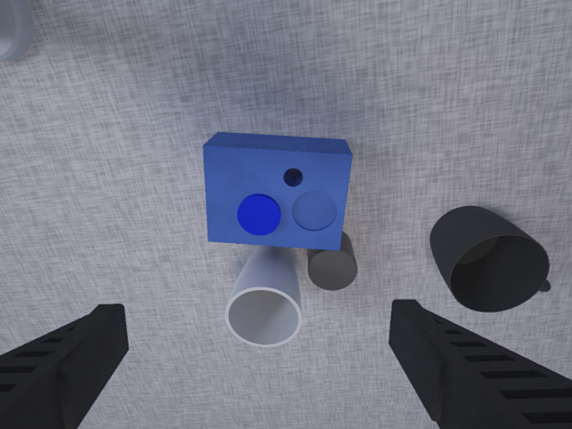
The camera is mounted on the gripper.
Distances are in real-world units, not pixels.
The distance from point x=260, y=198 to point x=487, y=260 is 29.5 cm.
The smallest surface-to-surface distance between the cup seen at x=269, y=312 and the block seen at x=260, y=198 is 1.6 cm.
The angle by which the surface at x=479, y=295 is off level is 88 deg.
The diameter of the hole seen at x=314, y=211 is 4.5 cm.
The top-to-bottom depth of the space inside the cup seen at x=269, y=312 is 11.5 cm.
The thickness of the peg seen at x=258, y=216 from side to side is 4.4 cm.
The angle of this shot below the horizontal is 65 deg.
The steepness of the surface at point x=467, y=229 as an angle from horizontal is 88 deg.
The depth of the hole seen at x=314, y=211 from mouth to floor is 0.4 cm.
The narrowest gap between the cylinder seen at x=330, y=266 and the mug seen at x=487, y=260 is 8.9 cm.
